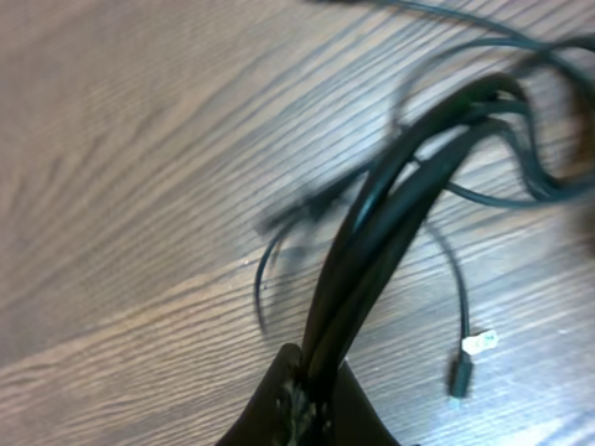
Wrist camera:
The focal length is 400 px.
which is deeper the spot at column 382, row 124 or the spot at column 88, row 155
spot at column 88, row 155
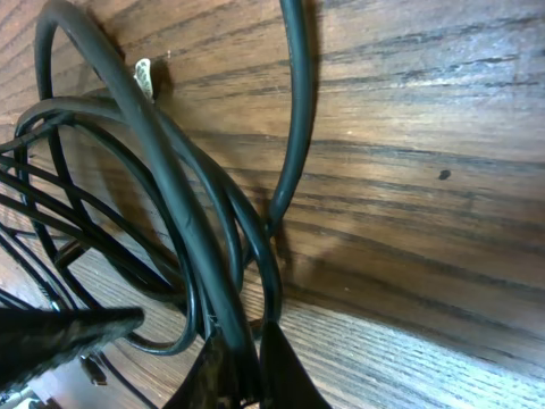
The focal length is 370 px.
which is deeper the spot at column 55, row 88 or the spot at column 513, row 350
spot at column 55, row 88
